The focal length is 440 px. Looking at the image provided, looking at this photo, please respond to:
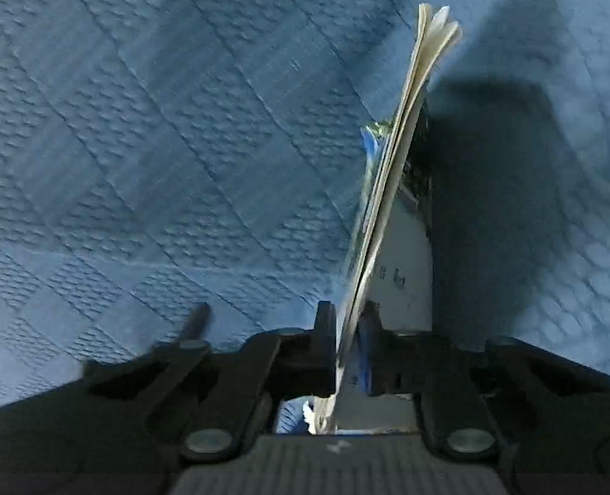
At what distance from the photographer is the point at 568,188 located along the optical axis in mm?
162

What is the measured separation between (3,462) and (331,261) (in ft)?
1.082

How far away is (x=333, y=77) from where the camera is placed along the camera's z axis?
31.8 centimetres

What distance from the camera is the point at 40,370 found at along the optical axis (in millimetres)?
440

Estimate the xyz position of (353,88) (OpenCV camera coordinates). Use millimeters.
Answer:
(35, -120, 324)

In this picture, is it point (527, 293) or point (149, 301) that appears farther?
point (149, 301)

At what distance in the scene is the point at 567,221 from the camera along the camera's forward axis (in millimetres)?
163

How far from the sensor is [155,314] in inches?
16.73

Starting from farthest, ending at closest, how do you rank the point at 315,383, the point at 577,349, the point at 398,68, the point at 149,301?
the point at 149,301 > the point at 398,68 > the point at 577,349 > the point at 315,383

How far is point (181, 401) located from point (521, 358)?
0.208 feet

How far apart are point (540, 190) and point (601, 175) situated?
0.033 m

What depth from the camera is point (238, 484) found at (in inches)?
2.02

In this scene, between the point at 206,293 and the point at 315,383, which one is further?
the point at 206,293

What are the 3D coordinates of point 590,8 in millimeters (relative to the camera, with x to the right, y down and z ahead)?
(117, -98, 139)

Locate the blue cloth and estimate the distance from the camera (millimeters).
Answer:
(93, 74), 275 millimeters

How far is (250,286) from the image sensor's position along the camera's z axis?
0.423 meters

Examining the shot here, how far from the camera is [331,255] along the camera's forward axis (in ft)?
1.211

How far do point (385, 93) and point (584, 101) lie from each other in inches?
6.47
